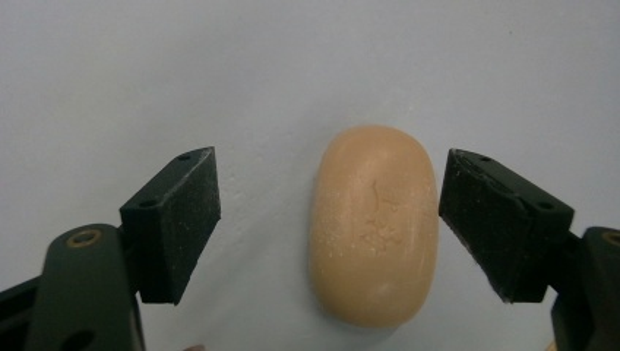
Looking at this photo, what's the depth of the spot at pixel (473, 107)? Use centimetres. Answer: 18.3 centimetres
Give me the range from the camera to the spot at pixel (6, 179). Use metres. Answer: 0.156 metres
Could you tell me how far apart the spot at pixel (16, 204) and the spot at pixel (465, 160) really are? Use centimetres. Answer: 20.0 centimetres
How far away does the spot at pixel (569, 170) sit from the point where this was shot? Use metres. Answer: 0.178 metres
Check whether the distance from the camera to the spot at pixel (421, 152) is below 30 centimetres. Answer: Yes
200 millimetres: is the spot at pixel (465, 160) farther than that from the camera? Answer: No
